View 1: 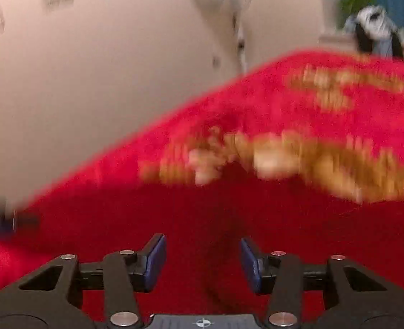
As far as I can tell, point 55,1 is 104.9 cm from the camera.
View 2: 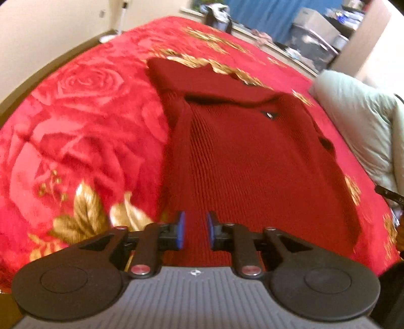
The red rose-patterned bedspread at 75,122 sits 25.8 cm from the camera.
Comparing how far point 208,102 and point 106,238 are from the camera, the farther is point 208,102.
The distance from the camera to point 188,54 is 61.1 cm.
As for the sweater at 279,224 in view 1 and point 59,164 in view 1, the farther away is point 59,164 in view 1.
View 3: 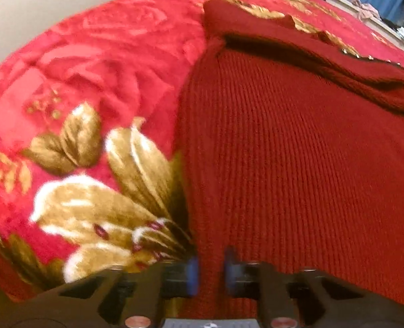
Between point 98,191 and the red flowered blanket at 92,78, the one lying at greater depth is the red flowered blanket at 92,78.
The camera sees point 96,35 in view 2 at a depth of 137.7 cm.
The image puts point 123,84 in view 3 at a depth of 25.0 cm.
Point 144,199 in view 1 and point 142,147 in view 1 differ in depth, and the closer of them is point 144,199 in view 1.
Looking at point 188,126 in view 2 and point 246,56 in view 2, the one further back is point 246,56 in view 2.
